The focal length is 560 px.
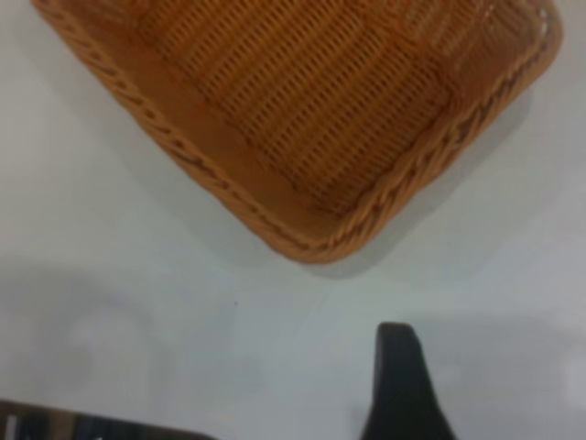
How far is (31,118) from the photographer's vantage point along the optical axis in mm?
427

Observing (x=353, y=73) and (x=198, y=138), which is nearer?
(x=198, y=138)

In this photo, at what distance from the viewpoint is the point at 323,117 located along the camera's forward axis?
1.255 ft

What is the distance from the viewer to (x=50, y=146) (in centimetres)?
42.0

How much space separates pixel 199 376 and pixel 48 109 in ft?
0.759

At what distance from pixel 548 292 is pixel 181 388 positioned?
0.243 metres

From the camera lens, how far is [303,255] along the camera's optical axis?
27.8 cm

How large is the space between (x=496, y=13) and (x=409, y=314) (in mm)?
189

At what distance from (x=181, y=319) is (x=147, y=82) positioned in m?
0.166

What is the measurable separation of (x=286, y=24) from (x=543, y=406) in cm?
30.4

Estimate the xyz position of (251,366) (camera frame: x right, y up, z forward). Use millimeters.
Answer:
(-24, -94, 367)

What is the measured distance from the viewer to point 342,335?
0.363 meters

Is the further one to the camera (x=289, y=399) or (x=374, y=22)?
(x=374, y=22)

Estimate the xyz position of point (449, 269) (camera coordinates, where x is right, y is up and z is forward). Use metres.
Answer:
(0.104, -0.030, 0.362)

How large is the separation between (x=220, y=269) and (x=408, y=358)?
0.939 feet

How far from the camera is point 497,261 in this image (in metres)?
0.359

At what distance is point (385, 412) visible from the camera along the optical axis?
89 millimetres

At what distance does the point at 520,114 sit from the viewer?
377 mm

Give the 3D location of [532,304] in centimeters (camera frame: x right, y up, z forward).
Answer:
(15.2, -5.0, 35.0)

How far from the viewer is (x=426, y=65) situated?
1.254 feet

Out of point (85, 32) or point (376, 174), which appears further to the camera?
point (376, 174)
